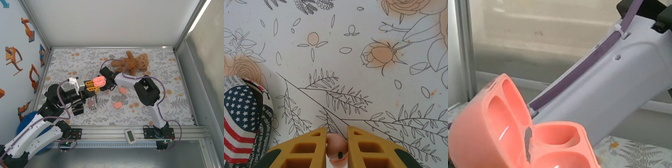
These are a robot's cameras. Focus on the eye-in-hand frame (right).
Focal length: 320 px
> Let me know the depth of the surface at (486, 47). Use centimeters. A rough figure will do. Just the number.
102
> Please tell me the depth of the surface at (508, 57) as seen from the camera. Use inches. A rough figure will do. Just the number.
39
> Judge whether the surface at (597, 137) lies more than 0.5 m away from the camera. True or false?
False.
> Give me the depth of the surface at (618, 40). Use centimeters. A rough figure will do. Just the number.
26
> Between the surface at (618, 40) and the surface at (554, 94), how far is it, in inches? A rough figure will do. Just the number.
3
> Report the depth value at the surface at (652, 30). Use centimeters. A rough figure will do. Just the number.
25
